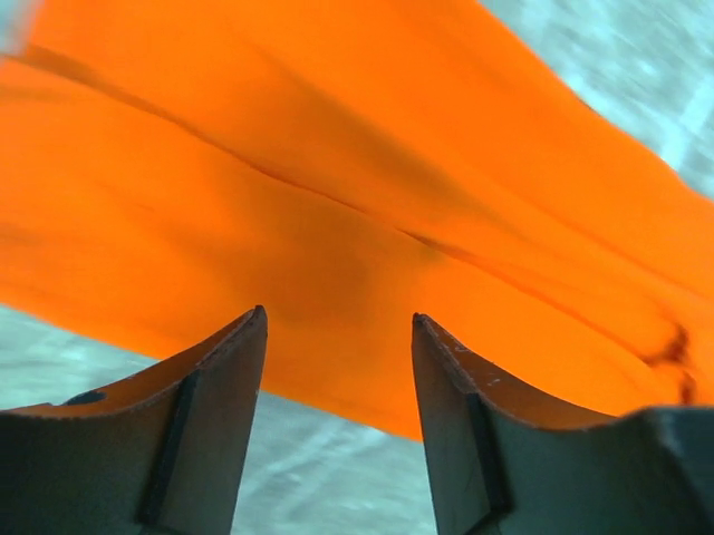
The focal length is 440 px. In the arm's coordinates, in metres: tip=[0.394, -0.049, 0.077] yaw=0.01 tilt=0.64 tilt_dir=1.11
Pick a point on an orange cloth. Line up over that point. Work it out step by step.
Orange cloth: pixel (350, 166)
Going straight down, the gripper lands at: (302, 268)
Offset right in the image ≈ 0.023 m
Offset up in the image ≈ 0.046 m
Image right, in the arm's axes = (cos(yaw), sin(yaw)) = (cos(0.01), sin(0.01)) = (1.000, 0.010)
Image up, in the arm's axes = (-sin(yaw), cos(yaw)) = (-0.010, 1.000)
Move = offset right · image right + offset up · image up = 0.023 · (1.000, 0.010) + 0.046 · (-0.010, 1.000) = (0.023, 0.046) m
New position = tip + move = (0.394, -0.049) + (0.023, 0.046) = (0.417, -0.003) m
Distance to move = √(0.023² + 0.046²) = 0.051 m
Lined up before moving (within 0.02 m)? 0.051 ≥ 0.02, so no
